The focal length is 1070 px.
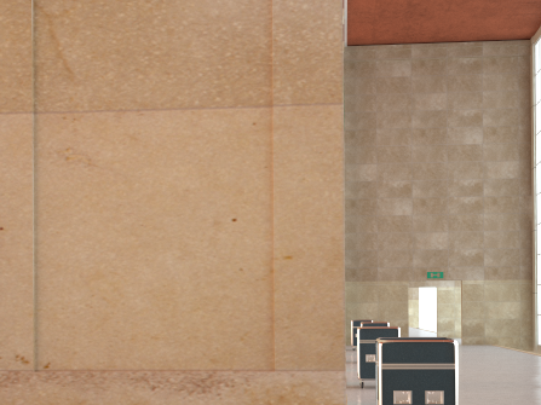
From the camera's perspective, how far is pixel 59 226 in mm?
8521

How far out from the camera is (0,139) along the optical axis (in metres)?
8.60

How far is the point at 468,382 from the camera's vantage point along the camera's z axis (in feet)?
94.1

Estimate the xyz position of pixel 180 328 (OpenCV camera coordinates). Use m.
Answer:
(-0.71, 0.99, 8.37)

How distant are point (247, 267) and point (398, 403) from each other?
21.3 ft

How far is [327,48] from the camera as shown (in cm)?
848

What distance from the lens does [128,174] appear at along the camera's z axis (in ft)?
28.0

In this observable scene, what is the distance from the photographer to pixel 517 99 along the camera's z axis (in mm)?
62378

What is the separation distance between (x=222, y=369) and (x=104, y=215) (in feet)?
5.05

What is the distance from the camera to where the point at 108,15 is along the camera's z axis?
8669 mm

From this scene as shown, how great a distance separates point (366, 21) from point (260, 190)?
5081 centimetres

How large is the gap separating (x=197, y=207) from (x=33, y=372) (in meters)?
1.86

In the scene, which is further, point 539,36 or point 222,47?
point 539,36

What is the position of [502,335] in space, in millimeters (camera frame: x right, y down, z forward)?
(13192, 7589, 61070)

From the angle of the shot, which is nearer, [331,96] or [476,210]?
[331,96]

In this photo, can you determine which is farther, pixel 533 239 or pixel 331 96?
pixel 533 239

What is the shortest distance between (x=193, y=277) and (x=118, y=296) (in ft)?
2.04

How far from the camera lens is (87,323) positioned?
8423mm

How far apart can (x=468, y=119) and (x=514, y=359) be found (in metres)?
23.0

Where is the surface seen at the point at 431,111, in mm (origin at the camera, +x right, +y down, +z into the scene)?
(9196, -5135, 62652)

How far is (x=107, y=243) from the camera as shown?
27.8 ft
